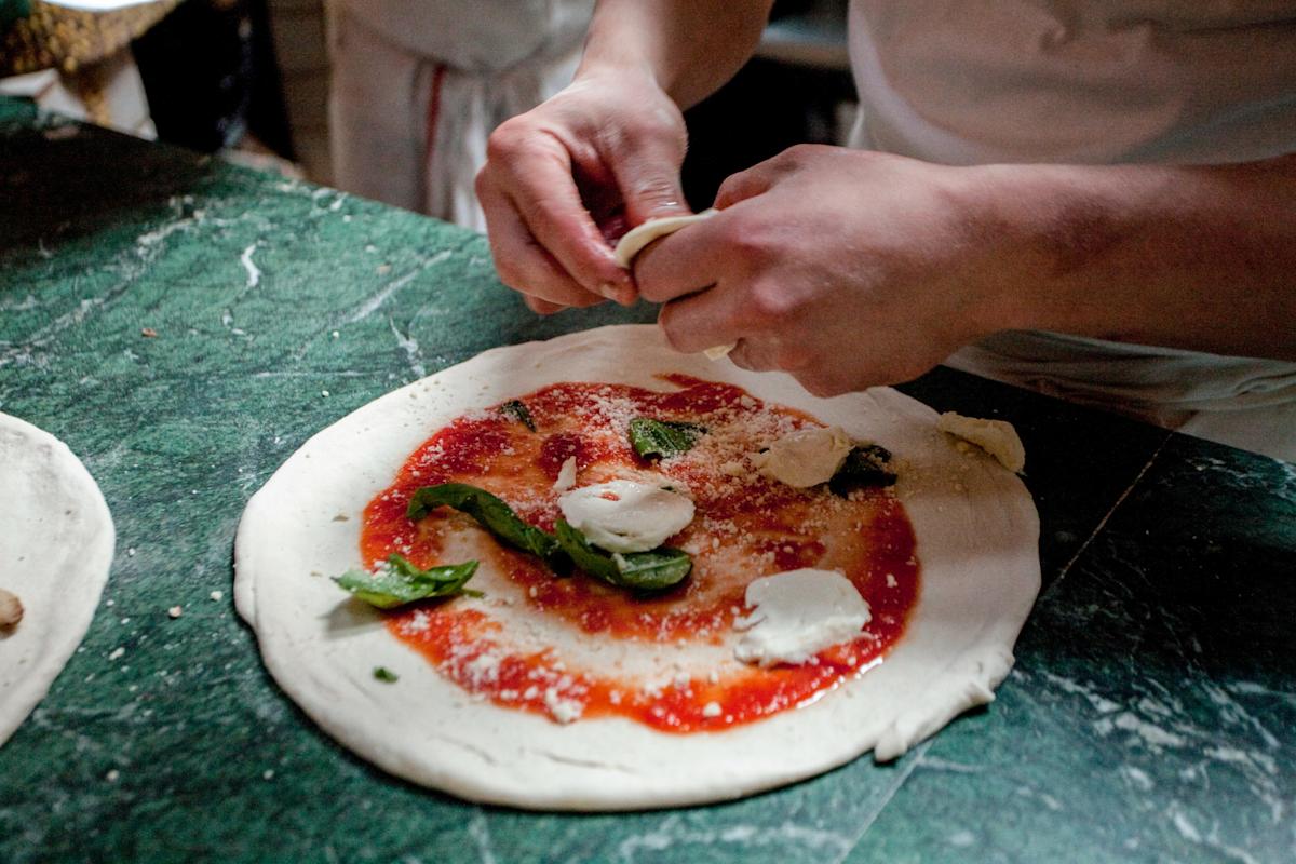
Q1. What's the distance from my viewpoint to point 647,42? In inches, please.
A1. Approximately 27.0 in.

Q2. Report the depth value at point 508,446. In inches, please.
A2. Roughly 24.1 in.

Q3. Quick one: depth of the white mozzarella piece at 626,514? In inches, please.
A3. 21.8 in or so.

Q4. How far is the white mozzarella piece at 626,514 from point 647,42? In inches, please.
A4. Somewhere around 10.2 in.

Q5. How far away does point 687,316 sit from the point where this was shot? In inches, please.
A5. It's 21.3 in away.

